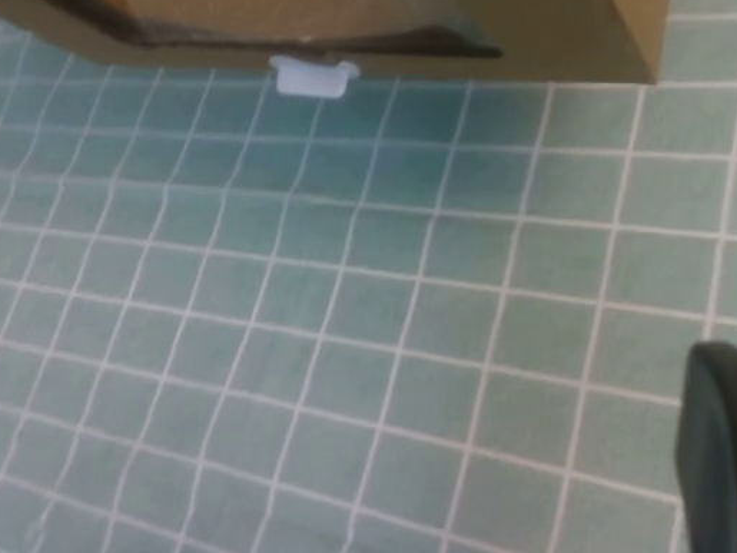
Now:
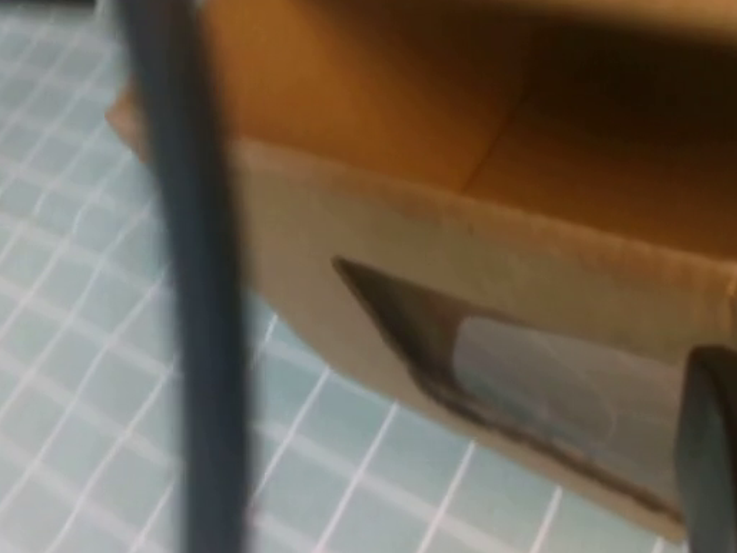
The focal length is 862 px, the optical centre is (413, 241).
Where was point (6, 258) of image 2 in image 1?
out of view
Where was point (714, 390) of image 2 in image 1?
on the gripper
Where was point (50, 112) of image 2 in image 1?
out of view
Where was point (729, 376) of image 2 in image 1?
on the gripper
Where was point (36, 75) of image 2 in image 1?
out of view
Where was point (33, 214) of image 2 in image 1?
out of view
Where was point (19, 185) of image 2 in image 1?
out of view
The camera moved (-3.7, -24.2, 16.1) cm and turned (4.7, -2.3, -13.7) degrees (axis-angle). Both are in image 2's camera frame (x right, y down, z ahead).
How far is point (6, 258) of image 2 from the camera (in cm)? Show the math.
Match in image 1: out of view, so can't triangulate
Depth by eye ~ 57.7 cm
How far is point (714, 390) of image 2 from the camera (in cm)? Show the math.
Match in image 1: it moves with the camera, so can't triangulate
Depth by eye ~ 9.4 cm
